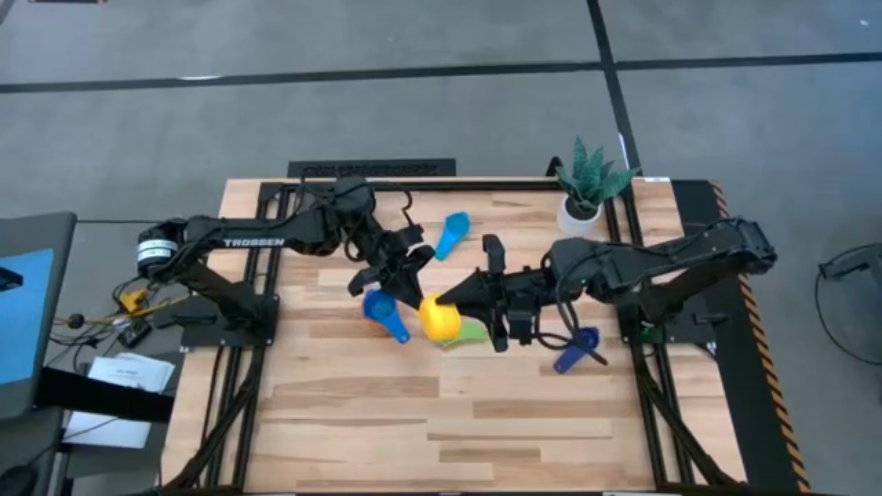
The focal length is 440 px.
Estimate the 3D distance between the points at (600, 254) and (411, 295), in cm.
30.4
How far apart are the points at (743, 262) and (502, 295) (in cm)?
36.5
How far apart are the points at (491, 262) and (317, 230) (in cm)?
31.9
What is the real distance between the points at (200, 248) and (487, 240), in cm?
43.5
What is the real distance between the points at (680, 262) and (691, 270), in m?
0.203
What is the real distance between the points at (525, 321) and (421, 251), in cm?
27.4
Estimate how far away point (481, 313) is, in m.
0.630
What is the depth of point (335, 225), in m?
0.728
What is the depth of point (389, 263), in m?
0.710
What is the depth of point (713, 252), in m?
0.624
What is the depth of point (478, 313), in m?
0.629
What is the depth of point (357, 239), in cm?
74.5
